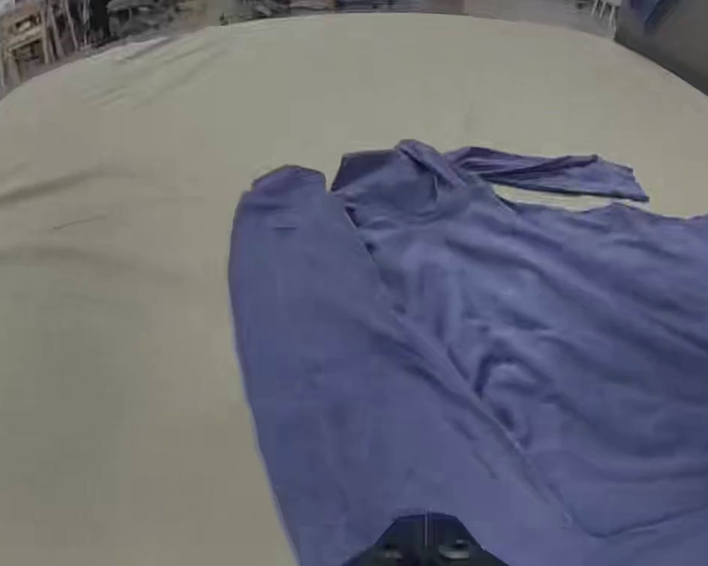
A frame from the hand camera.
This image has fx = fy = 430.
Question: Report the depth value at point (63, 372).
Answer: ~0.294 m.

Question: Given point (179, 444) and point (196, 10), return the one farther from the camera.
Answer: Point (196, 10).

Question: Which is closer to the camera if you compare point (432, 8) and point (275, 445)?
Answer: Point (275, 445).

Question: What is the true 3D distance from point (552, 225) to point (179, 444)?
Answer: ~0.373 m.

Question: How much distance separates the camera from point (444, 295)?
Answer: ~0.324 m.

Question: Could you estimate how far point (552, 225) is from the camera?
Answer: ~0.390 m.

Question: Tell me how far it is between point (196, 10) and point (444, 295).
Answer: ~5.248 m.

